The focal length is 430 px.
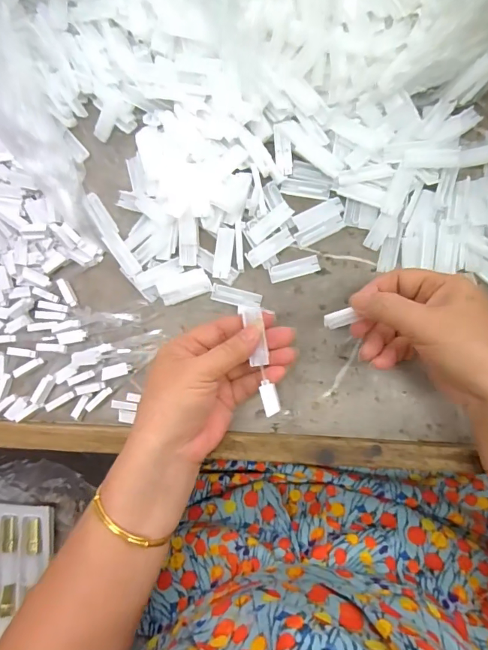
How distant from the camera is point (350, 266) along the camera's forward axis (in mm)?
356

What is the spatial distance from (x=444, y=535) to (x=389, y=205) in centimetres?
27.5

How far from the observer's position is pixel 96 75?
0.376 meters

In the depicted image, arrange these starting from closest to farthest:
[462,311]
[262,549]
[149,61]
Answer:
[462,311], [262,549], [149,61]

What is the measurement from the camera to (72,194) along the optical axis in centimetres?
36.6

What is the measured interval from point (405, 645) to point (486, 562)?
17.7 centimetres

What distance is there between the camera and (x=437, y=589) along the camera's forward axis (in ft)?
1.098

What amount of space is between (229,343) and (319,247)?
0.127 metres

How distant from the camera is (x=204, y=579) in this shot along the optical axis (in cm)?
35.1

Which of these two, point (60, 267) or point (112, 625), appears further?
point (60, 267)

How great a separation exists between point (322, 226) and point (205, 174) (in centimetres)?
10.5

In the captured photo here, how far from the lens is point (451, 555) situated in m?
0.347

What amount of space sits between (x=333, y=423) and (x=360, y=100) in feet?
0.845

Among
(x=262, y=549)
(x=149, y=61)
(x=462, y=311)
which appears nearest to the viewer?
(x=462, y=311)

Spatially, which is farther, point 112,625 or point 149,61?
point 149,61

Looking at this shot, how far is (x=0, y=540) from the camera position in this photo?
1.781 feet

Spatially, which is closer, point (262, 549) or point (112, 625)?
point (112, 625)

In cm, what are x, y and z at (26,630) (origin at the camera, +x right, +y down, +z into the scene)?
(-13.4, 18.9, 26.5)

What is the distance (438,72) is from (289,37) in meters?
0.115

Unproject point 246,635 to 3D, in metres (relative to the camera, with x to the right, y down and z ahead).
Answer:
(0.001, 0.175, 0.243)

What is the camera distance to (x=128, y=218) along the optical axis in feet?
1.259

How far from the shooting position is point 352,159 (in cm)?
34.6

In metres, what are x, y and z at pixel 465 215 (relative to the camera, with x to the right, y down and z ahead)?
(0.174, -0.086, 0.338)
